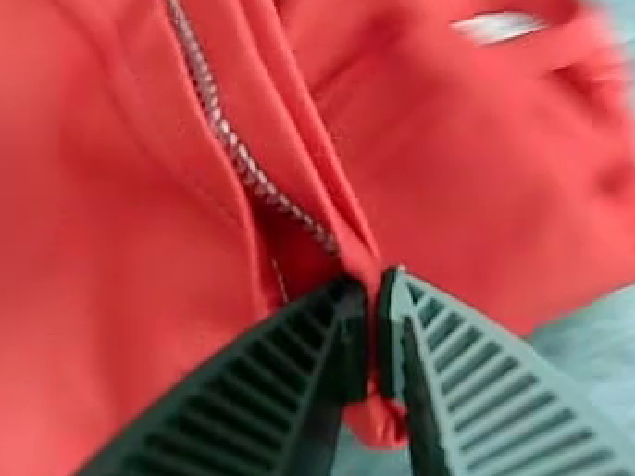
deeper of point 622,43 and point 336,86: point 622,43
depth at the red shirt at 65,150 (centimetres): 15.7
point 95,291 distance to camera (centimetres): 16.1
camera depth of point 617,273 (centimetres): 15.0
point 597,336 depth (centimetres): 19.9
